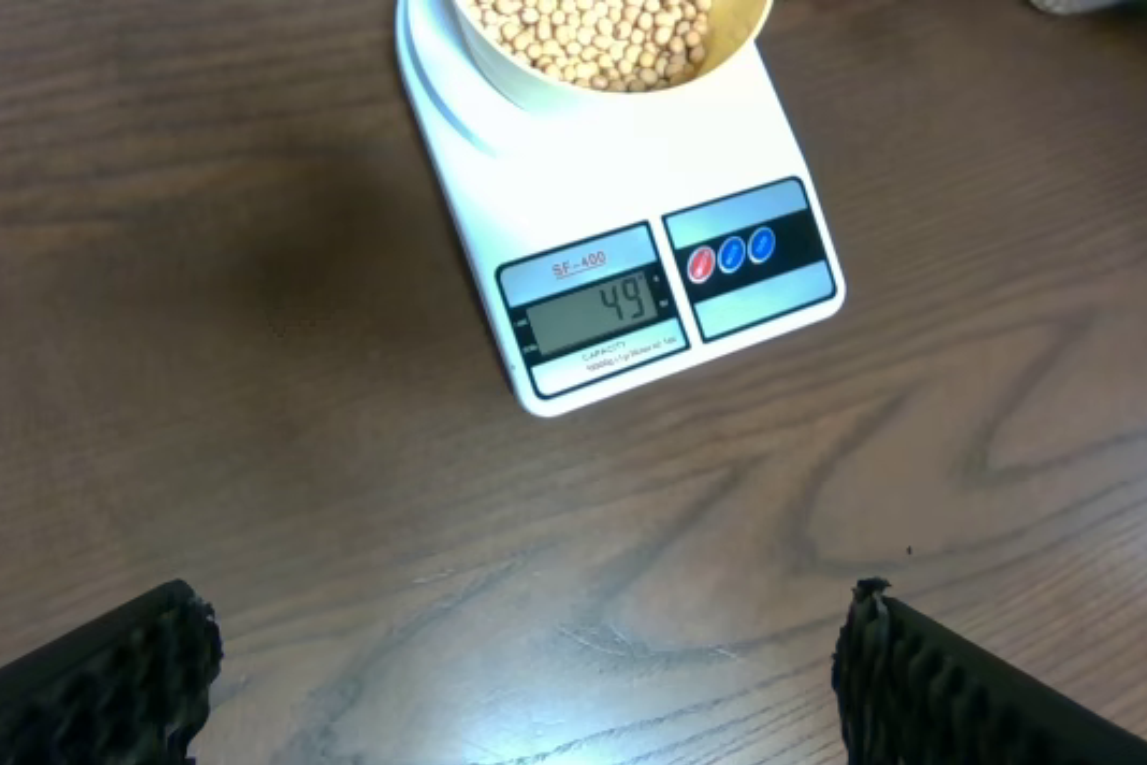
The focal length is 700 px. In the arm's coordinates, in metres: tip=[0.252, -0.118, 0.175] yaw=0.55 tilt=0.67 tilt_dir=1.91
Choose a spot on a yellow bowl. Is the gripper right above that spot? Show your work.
Yellow bowl: pixel (533, 89)
Going straight down, the gripper lands at: (458, 564)
Offset right in the image ~ 0.016 m
Offset up in the image ~ 0.158 m
Image right, in the arm's axes = (cos(yaw), sin(yaw)) = (cos(0.55), sin(0.55)) = (0.853, 0.523)
Image up, in the arm's axes = (-sin(yaw), cos(yaw)) = (-0.523, 0.853)
Move = offset right * image right + offset up * image up = 0.016 * (0.853, 0.523) + 0.158 * (-0.523, 0.853) = (-0.069, 0.143) m
Target = tip + move = (0.252, -0.118) + (-0.069, 0.143) = (0.183, 0.025) m
Distance to move = sqrt((-0.069)**2 + 0.143**2) = 0.159 m
Lined up (within 0.02 m)? 0.159 >= 0.02, so no
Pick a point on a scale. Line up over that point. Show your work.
Scale: pixel (639, 211)
Going straight down, the gripper lands at: (458, 564)
Offset right in the image ~ 0.067 m
Offset up in the image ~ 0.140 m
Image right, in the arm's axes = (cos(yaw), sin(yaw)) = (cos(0.55), sin(0.55)) = (0.853, 0.523)
Image up, in the arm's axes = (-sin(yaw), cos(yaw)) = (-0.523, 0.853)
Move = offset right * image right + offset up * image up = 0.067 * (0.853, 0.523) + 0.140 * (-0.523, 0.853) = (-0.016, 0.154) m
Target = tip + move = (0.252, -0.118) + (-0.016, 0.154) = (0.236, 0.036) m
Distance to move = sqrt((-0.016)**2 + 0.154**2) = 0.155 m
Lined up to begin with (within 0.02 m)? 0.155 >= 0.02, so no
